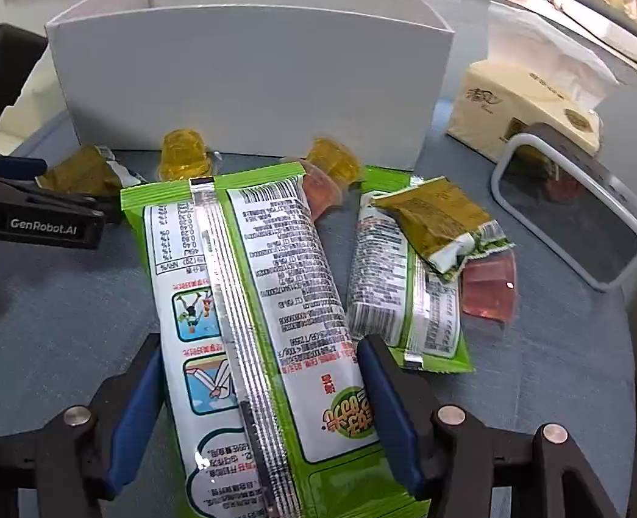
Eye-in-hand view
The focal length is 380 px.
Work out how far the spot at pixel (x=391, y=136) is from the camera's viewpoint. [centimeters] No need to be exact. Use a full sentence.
The spot at pixel (x=391, y=136) has a depth from the camera of 26 cm.
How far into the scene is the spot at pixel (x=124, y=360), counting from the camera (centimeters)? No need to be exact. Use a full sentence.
The camera's distance to the spot at pixel (x=124, y=360) comes out to 17 cm.
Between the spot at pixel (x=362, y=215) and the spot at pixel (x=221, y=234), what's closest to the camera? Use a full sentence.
Looking at the spot at pixel (x=362, y=215) and the spot at pixel (x=221, y=234), what sits nearer the lens is the spot at pixel (x=221, y=234).
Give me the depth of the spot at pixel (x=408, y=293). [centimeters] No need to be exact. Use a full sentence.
The spot at pixel (x=408, y=293) is at a depth of 20 cm.
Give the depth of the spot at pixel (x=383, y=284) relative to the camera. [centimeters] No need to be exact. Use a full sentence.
The camera sees the spot at pixel (x=383, y=284) at a depth of 20 cm.
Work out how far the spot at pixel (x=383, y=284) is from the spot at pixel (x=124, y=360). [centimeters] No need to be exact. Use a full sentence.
The segment joining the spot at pixel (x=383, y=284) and the spot at pixel (x=124, y=360) has a length of 14 cm.
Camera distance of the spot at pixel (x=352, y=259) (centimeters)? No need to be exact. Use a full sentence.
The range from the camera to the spot at pixel (x=352, y=259) is 23 cm.
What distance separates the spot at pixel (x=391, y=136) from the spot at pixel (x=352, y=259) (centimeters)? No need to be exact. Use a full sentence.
A string stretched from the spot at pixel (x=391, y=136) to the spot at pixel (x=352, y=259) would measure 10 cm.
